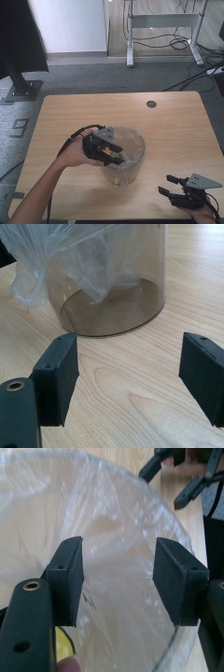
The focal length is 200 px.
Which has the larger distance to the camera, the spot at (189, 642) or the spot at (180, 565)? spot at (189, 642)
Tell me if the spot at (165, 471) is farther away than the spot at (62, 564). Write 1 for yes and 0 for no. 1
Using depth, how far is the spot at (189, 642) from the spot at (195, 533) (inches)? 6.3
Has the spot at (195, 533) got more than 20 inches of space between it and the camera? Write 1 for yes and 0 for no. 0
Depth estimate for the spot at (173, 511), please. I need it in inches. 12.7
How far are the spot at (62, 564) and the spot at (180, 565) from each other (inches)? 1.9
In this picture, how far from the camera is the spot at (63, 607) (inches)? 3.3
